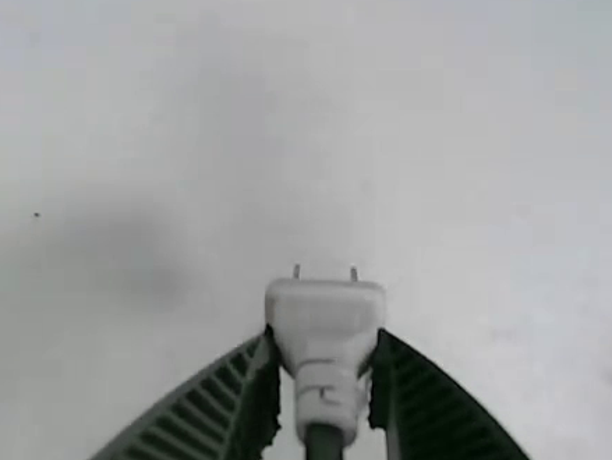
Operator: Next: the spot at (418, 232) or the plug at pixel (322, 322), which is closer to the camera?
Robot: The plug at pixel (322, 322).
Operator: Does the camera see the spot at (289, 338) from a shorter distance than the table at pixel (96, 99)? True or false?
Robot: True.
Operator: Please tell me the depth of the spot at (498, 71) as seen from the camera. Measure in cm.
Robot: 25.2 cm.
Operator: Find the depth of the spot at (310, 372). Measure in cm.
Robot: 11.4 cm.
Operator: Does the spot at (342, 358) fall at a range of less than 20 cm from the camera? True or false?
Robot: True.
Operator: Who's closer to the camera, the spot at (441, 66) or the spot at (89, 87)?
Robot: The spot at (89, 87).
